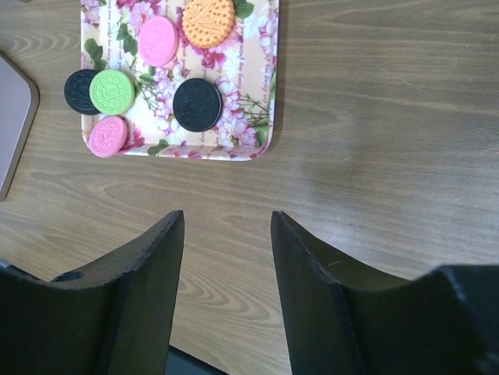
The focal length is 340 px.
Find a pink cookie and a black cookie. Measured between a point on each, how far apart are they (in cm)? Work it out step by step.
Pink cookie: pixel (158, 39), depth ≈ 30.9 cm
Black cookie: pixel (198, 100), depth ≈ 28.9 cm
Difference in the image plane ≈ 7.3 cm
Depth difference = 30.9 - 28.9 = 2.0 cm
Distance = √(difference in the image plane² + depth difference²) = √(7.3² + 2.0²) = 7.6 cm
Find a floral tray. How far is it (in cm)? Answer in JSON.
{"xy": [119, 1], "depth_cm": 33.7}
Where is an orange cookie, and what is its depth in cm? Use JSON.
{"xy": [209, 14], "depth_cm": 27.8}
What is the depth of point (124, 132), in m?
0.33
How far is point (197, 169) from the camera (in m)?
0.31
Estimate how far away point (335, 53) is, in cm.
25.0
